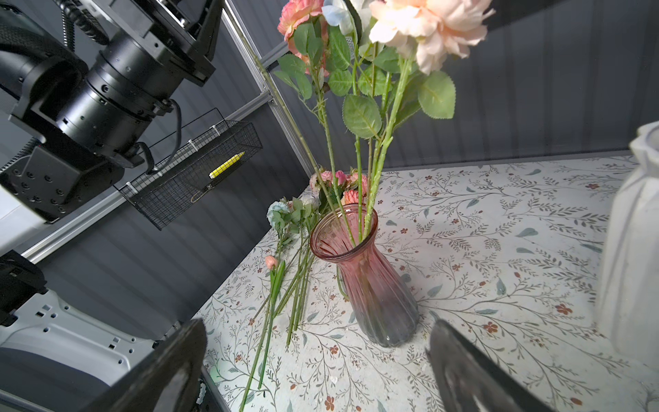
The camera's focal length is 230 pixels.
Q: Would a 300 millimetres advance of the TCP along its approach vector fall short of the vase at (x=385, y=308)? Return a boolean.
A: false
Q: My fingers vs the vase at (x=385, y=308): how far apart, left to right? (Unit: mm) A rough figure will do. Say it as you would aloud.
A: right by one hundred one millimetres
